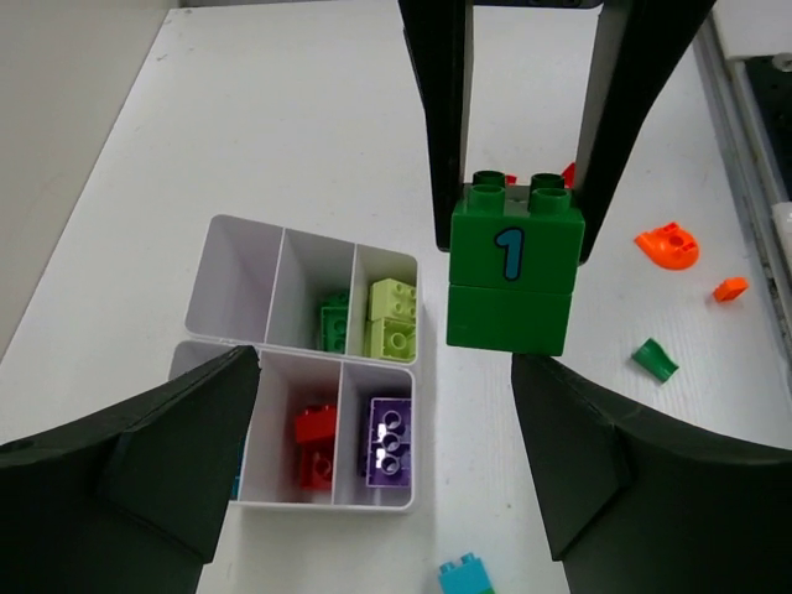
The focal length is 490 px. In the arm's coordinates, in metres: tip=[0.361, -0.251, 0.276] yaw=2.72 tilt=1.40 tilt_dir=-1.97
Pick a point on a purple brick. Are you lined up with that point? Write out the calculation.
Purple brick: at (389, 464)
Spot straight below the gripper: (432, 486)
Error right in the image ≈ -0.027 m
Error up in the image ≈ 0.010 m
Image right, in the arm's axes = (cos(yaw), sin(yaw)) = (cos(2.72), sin(2.72)) = (-0.912, 0.409)
Image up, in the arm's axes = (-sin(yaw), cos(yaw)) = (-0.409, -0.912)
Move = error right * image right + error up * image up = -0.027 * (-0.912, 0.409) + 0.010 * (-0.409, -0.912) = (0.021, -0.020) m
Goal = tip + move = (0.361, -0.251) + (0.021, -0.020) = (0.382, -0.271) m
Distance to move = sqrt(0.021^2 + (-0.020)^2) = 0.029 m
Lined up (within 0.02 m)? 0.029 >= 0.02, so no
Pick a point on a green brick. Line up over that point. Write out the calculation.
Green brick: at (521, 322)
Spot straight below the gripper: (432, 486)
Error right in the image ≈ 0.041 m
Error up in the image ≈ 0.000 m
Image right, in the arm's axes = (cos(yaw), sin(yaw)) = (cos(2.72), sin(2.72)) = (-0.912, 0.409)
Image up, in the arm's axes = (-sin(yaw), cos(yaw)) = (-0.409, -0.912)
Move = error right * image right + error up * image up = 0.041 * (-0.912, 0.409) + 0.000 * (-0.409, -0.912) = (-0.037, 0.017) m
Goal = tip + move = (0.361, -0.251) + (-0.037, 0.017) = (0.324, -0.234) m
Distance to move = sqrt((-0.037)^2 + 0.017^2) = 0.041 m
Lined up to begin with (within 0.02 m)? 0.041 >= 0.02, so no
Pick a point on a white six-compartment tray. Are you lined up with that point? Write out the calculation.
White six-compartment tray: at (265, 277)
Spot straight below the gripper: (432, 486)
Error right in the image ≈ -0.134 m
Error up in the image ≈ 0.166 m
Image right, in the arm's axes = (cos(yaw), sin(yaw)) = (cos(2.72), sin(2.72)) = (-0.912, 0.409)
Image up, in the arm's axes = (-sin(yaw), cos(yaw)) = (-0.409, -0.912)
Move = error right * image right + error up * image up = -0.134 * (-0.912, 0.409) + 0.166 * (-0.409, -0.912) = (0.054, -0.206) m
Goal = tip + move = (0.361, -0.251) + (0.054, -0.206) = (0.415, -0.457) m
Distance to move = sqrt(0.054^2 + (-0.206)^2) = 0.213 m
Lined up (within 0.02 m)? 0.213 >= 0.02, so no
